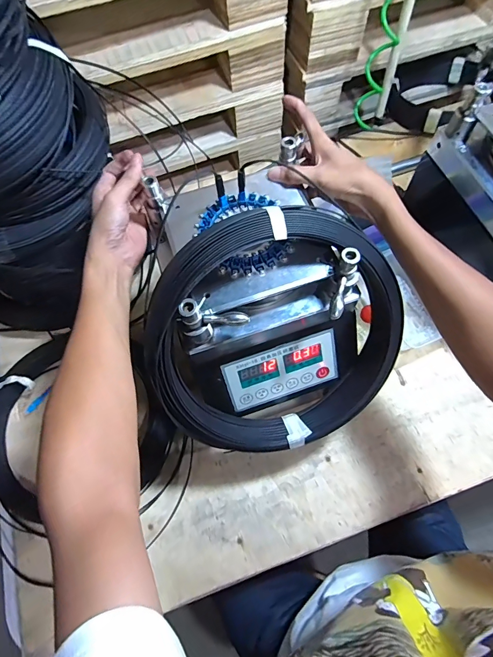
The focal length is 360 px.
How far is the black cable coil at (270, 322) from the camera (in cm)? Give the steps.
Opposite edges: (144, 326), (404, 326)
True size ≈ 30.3 cm
Apparent size = 404 − 144 = 260 px
Depth = focal length × true size ÷ apparent size = 360 × 30.3 ÷ 260 = 42.0 cm
